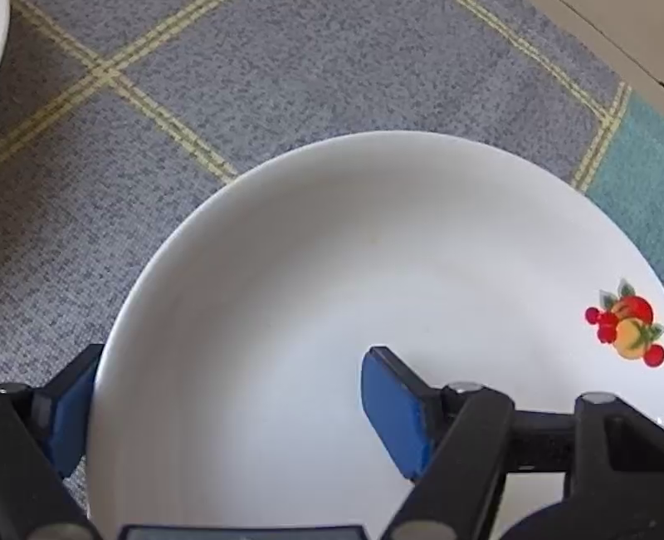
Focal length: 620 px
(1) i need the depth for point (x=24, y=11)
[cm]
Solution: 19.4 cm
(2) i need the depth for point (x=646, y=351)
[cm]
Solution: 18.1 cm
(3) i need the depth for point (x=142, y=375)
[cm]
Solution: 13.4 cm
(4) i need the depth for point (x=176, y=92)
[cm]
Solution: 19.8 cm
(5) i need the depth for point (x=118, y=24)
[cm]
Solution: 20.2 cm
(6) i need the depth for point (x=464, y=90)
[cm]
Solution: 23.5 cm
